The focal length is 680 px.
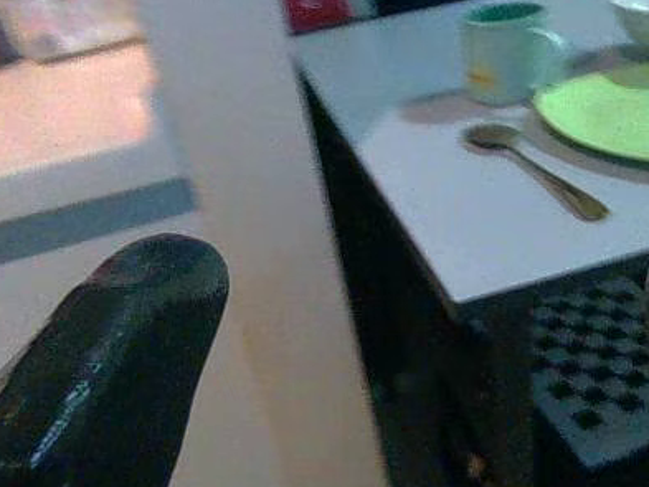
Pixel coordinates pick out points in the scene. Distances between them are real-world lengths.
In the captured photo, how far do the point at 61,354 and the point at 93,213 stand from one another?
42.5 centimetres

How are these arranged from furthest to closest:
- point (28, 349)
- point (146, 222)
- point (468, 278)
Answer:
1. point (146, 222)
2. point (468, 278)
3. point (28, 349)

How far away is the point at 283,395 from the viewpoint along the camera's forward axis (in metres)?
0.58

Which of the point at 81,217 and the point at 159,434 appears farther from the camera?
the point at 81,217

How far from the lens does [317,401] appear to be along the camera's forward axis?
59.3 centimetres

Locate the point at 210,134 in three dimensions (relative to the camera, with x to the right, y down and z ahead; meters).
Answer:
(-0.075, -0.073, 0.454)

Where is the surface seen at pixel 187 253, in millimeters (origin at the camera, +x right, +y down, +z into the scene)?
(-18, 1, 94)

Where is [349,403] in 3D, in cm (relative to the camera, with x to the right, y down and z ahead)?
(2.3, 14.0, 60.1)

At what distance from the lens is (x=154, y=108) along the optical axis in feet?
1.45

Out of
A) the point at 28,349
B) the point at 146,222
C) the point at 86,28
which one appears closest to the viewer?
the point at 28,349

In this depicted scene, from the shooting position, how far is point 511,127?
533 millimetres

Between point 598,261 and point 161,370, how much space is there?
34.8 cm

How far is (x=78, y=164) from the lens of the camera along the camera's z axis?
1.481 ft

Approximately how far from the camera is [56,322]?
75mm

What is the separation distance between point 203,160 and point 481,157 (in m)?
0.21

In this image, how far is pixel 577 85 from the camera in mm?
565

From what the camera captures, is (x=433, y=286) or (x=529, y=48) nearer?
(x=433, y=286)

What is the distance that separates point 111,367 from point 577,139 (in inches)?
18.25

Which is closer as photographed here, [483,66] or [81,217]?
[81,217]

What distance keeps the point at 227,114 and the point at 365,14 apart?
0.60m

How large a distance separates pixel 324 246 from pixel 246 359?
0.381ft

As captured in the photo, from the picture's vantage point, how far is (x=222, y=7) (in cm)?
41.5

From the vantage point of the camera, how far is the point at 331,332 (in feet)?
1.83
